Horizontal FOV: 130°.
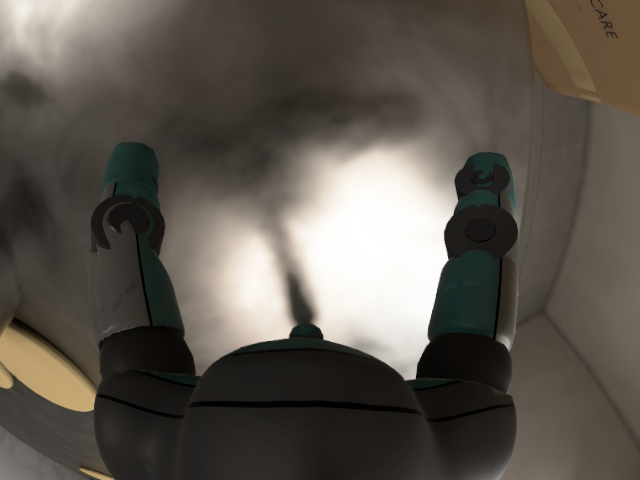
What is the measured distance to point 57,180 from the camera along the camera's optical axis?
0.109m

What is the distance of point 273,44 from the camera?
0.330 ft

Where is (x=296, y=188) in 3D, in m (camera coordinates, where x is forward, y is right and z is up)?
(0.138, -0.012, 0.025)

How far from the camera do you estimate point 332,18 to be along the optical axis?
97 mm

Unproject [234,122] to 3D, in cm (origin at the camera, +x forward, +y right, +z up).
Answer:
(11.6, -3.9, 5.3)

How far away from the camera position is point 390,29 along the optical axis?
0.102 metres

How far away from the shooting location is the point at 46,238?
124 mm

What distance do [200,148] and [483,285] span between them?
125mm

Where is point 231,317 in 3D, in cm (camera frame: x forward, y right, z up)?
(17.6, -5.9, -5.1)

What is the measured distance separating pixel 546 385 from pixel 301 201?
2.077 meters

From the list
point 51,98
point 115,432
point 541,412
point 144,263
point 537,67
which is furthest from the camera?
point 541,412

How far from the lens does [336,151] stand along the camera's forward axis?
13.1 centimetres

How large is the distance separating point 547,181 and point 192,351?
1589mm

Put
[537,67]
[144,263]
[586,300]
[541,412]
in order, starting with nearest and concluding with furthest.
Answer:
[144,263]
[537,67]
[541,412]
[586,300]

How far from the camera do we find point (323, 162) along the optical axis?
13.3 centimetres

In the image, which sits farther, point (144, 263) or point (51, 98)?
point (51, 98)

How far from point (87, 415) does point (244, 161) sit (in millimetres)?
434

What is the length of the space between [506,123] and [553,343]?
221.1 centimetres

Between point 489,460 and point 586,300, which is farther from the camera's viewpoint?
point 586,300

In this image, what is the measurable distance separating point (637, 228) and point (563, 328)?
3.320 ft

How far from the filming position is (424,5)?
0.314 ft

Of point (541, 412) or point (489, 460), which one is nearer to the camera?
point (489, 460)

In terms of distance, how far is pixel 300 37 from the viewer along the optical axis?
10.1 cm
